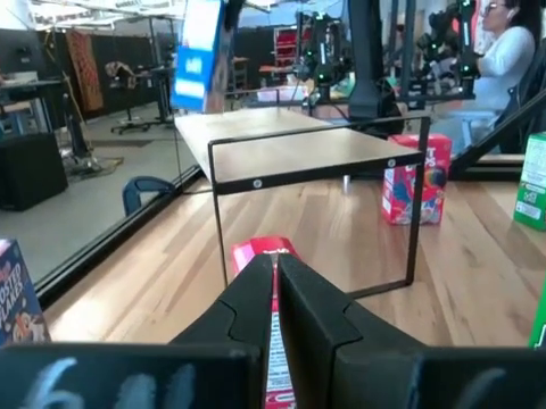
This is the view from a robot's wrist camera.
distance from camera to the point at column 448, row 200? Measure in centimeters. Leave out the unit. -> 62.3
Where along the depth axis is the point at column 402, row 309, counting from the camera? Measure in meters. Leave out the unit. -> 0.371
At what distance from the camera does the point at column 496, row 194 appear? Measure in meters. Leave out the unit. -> 0.634
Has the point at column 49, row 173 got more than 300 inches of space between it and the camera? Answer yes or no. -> No
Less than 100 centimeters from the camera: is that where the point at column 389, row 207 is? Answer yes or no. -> Yes
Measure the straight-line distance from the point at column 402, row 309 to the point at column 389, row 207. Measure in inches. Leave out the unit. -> 8.2
